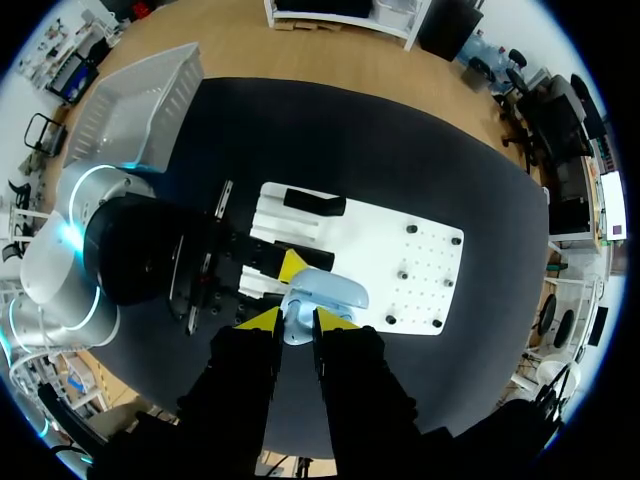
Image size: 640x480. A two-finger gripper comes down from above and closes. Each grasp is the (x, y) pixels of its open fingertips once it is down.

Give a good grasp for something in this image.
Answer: [[310, 223], [317, 188]]

